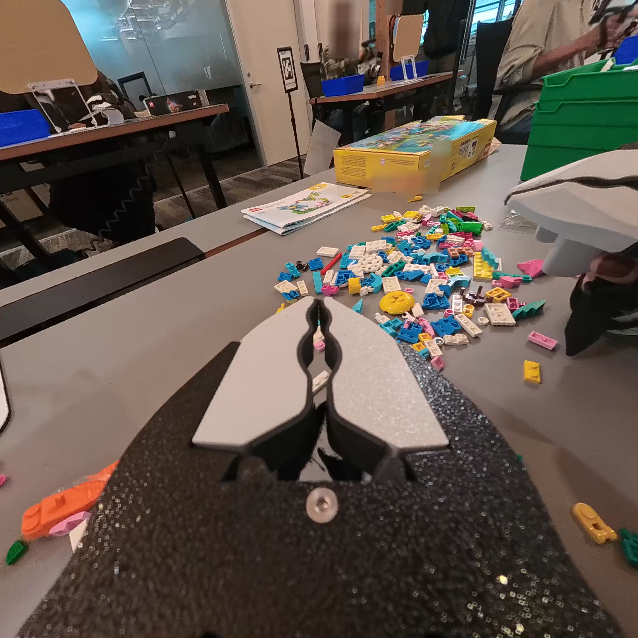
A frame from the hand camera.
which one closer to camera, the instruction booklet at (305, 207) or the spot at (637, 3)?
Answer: instruction booklet at (305, 207)
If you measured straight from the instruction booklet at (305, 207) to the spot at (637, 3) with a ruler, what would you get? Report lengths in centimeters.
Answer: 195.5
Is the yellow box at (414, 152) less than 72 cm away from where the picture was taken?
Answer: Yes
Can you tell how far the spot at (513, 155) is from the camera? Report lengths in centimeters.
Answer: 54.3
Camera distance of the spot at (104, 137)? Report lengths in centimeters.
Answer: 113.8
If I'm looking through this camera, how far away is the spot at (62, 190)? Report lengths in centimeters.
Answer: 127.3
